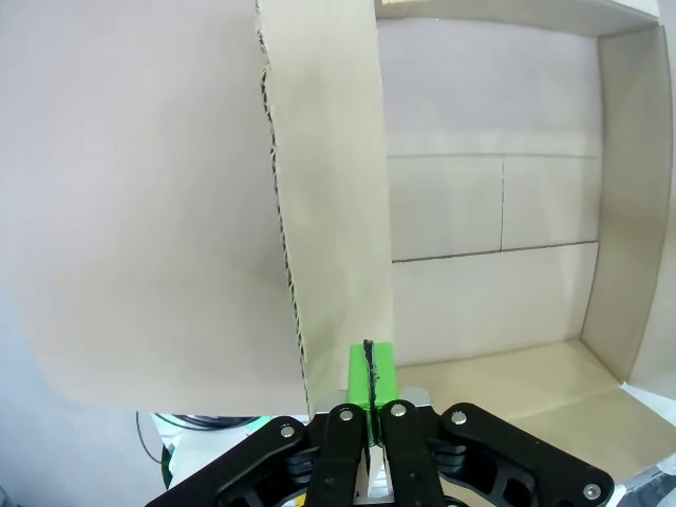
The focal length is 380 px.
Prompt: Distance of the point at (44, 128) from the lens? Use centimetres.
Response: 31.4

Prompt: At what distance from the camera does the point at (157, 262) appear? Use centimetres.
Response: 36.3

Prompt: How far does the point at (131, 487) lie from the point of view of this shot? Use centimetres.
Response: 79.1

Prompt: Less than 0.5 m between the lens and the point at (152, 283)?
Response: yes

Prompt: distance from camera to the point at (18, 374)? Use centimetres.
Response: 67.4

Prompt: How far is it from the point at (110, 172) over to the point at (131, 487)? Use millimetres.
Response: 899

